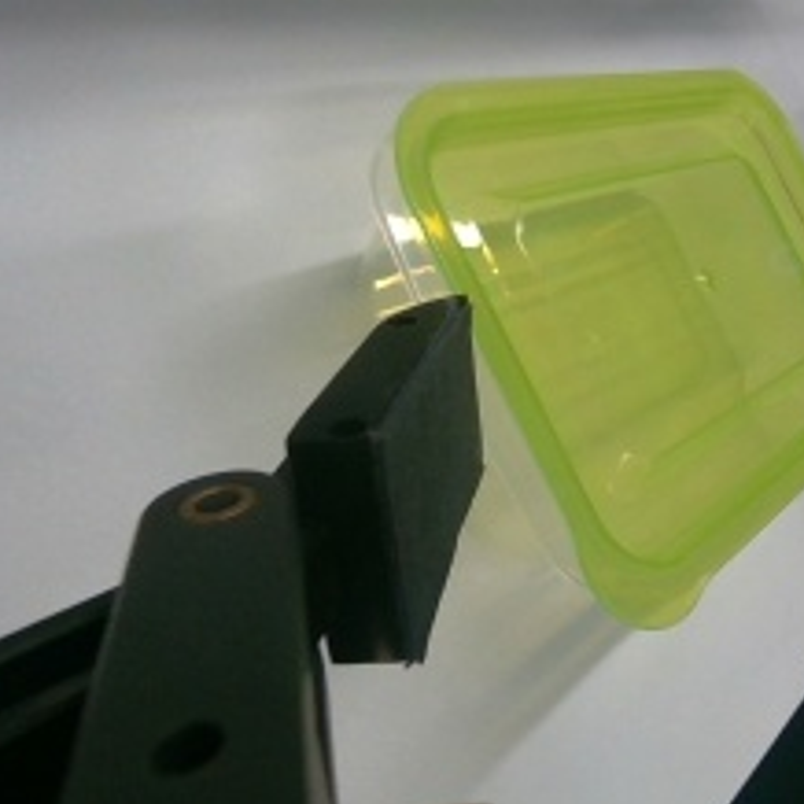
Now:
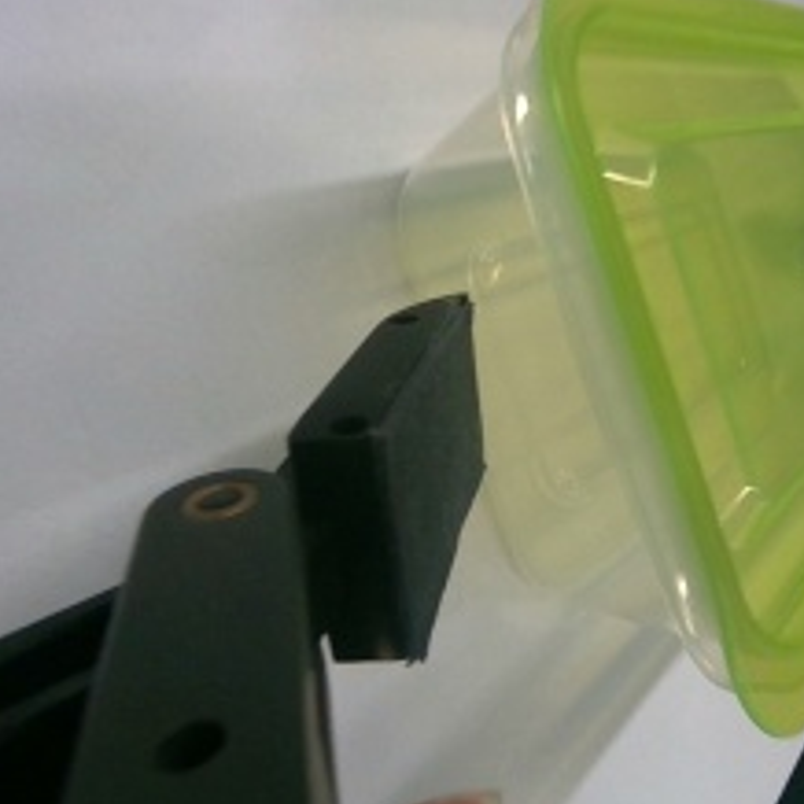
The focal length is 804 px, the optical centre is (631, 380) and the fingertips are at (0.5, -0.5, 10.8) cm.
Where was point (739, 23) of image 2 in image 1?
[609, 97]
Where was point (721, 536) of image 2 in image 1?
[581, 489]
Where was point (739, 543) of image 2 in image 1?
[627, 499]
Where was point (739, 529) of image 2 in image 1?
[619, 490]
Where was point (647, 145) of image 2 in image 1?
[528, 207]
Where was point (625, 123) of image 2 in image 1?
[508, 192]
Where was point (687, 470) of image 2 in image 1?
[551, 447]
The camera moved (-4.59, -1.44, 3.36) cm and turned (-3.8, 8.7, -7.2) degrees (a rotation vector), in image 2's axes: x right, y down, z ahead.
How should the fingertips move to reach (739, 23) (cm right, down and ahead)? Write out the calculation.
Match in image 1: (609, 97)
Lens distortion: small
Corrected for the turn = (609, 97) rotated by (3.8, -8.7, 7.2) degrees = (524, 23)
Parallax in x = 524 − 739 = -215 px
Pixels from centre = 524 − 631 = -107 px
Depth = (focal length × move right − pixels from centre × move ahead) ÷ parallax = (804 × (-4.59) − (-107) × 3.36) ÷ (-215) = (-3690.36 − (-359.52)) ÷ (-215) = -3330.84 ÷ (-215) = 15.5 cm
Right of the camera = (x − centre x) × depth ÷ focal length = (739 − 631) × 15.5 ÷ 804 = 2.1 cm
Down from the camera = (y − centre y) × depth ÷ focal length = (23 − 380) × 15.5 ÷ 804 = -6.9 cm
From the fingertips = (right, down, depth) − fingertips = (2.1, -6.9, 15.5) − (0.5, -0.5, 10.8) = (1.6, -6.4, 4.7) cm
Is that point where the fingertips would close? no
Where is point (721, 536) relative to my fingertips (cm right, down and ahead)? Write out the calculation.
Match in image 1: (581, 489)
Lens distortion: small
Corrected for the turn = (581, 489) rotated by (3.8, -8.7, 7.2) degrees = (447, 422)
Parallax in x = 447 − 721 = -274 px
Pixels from centre = 447 − 631 = -184 px
Depth = (focal length × move right − pixels from centre × move ahead) ÷ parallax = (804 × (-4.59) − (-184) × 3.36) ÷ (-274) = (-3690.36 − (-618.24)) ÷ (-274) = -3072.12 ÷ (-274) = 11.2 cm
Right of the camera = (x − centre x) × depth ÷ focal length = (721 − 631) × 11.2 ÷ 804 = 1.3 cm
Down from the camera = (y − centre y) × depth ÷ focal length = (536 − 380) × 11.2 ÷ 804 = 2.2 cm
From the fingertips = (right, down, depth) − fingertips = (1.3, 2.2, 11.2) − (0.5, -0.5, 10.8) = (0.8, 2.7, 0.4) cm
Is that point where the fingertips would close? no
